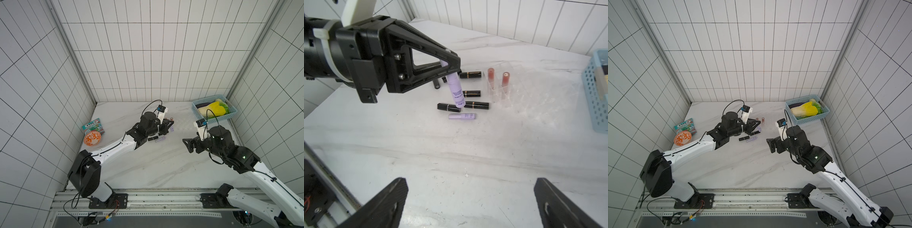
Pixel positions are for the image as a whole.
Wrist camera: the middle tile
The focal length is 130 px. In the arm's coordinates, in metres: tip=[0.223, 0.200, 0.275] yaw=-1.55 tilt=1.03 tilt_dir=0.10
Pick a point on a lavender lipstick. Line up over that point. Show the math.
Lavender lipstick: at (455, 91)
Spot straight below the gripper: (483, 194)
Offset right in the picture: about -0.036 m
Offset up in the picture: about 0.137 m
Picture right, in the arm's axes = (cos(yaw), sin(yaw)) = (cos(-1.55), sin(-1.55)) = (0.021, -1.000)
Picture up, in the arm's axes = (-sin(yaw), cos(yaw)) = (1.000, 0.021)
Move = offset right * picture right + offset up * picture up = -0.036 * (0.021, -1.000) + 0.137 * (1.000, 0.021) = (0.136, 0.039) m
Goal = tip + move = (0.223, 0.200) + (0.136, 0.039) = (0.359, 0.239) m
Length of the move = sqrt(0.136^2 + 0.039^2) = 0.141 m
Lined up to begin with (within 0.02 m)? 0.141 >= 0.02, so no
